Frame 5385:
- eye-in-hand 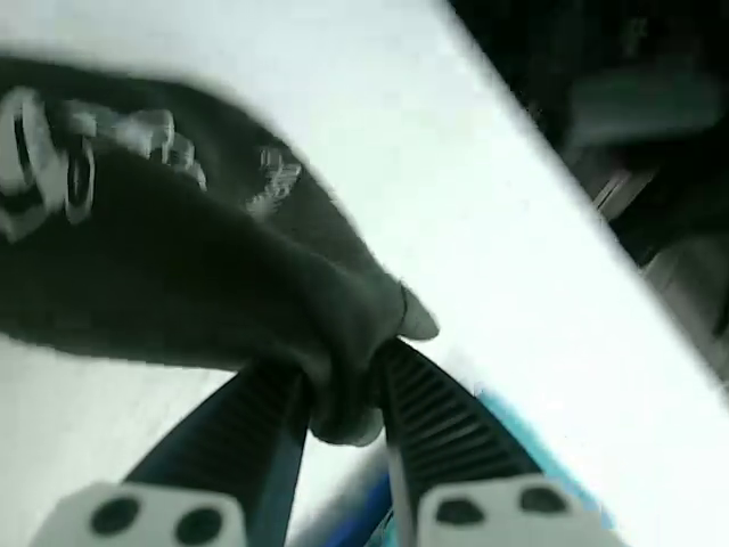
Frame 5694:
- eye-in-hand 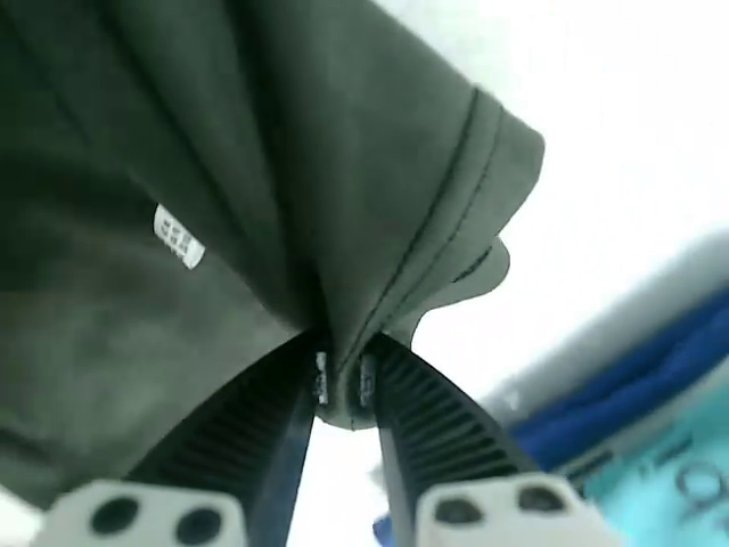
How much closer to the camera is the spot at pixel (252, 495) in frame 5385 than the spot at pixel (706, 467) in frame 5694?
54 millimeters

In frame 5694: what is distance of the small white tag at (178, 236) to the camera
154 millimeters

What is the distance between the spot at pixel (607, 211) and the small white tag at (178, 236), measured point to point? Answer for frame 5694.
126 millimeters

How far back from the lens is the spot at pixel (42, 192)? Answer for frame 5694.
151 millimeters

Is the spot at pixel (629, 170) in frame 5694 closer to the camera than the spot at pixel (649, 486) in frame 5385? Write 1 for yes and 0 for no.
1

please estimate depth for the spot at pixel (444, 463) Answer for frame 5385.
88 millimeters

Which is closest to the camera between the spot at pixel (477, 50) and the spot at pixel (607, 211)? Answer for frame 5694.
The spot at pixel (477, 50)

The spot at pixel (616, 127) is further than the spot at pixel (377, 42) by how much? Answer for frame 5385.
170 millimeters

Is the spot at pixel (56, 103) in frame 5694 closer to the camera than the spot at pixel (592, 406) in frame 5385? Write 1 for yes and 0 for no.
1

